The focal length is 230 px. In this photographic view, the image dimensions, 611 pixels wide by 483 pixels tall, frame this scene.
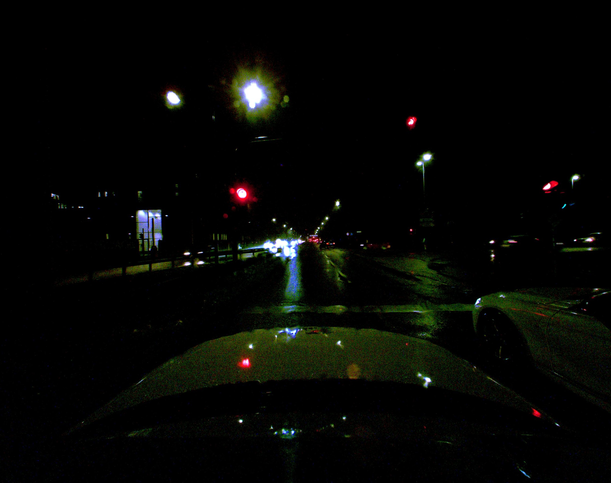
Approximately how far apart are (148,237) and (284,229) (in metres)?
20.7

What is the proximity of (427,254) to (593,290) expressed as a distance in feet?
62.8

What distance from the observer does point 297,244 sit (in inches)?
1670

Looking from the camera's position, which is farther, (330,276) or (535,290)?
(330,276)

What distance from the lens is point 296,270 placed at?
1174cm

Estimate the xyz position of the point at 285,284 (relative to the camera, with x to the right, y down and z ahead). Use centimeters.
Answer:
(-90, 157, 831)

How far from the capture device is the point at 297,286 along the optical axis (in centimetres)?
787

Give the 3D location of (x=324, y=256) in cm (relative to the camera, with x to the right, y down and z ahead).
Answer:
(135, 145, 2106)

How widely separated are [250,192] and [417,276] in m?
7.49

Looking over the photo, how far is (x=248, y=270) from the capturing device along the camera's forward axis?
33.3 ft

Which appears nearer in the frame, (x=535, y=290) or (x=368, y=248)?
(x=535, y=290)

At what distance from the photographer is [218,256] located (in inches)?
530

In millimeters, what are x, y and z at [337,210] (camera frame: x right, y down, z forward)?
(8208, -8624, 67892)

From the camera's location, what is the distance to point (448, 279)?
856cm

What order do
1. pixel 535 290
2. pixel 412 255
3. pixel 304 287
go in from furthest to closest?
pixel 412 255 → pixel 304 287 → pixel 535 290

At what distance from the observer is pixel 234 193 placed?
8909mm

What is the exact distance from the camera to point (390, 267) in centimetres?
1256

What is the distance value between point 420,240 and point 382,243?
19.3 metres

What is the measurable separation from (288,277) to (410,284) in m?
4.67

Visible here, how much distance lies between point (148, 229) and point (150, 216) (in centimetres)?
162

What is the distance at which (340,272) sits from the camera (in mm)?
10860

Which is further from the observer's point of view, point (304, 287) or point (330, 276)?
point (330, 276)

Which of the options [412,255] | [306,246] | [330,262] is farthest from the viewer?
[306,246]
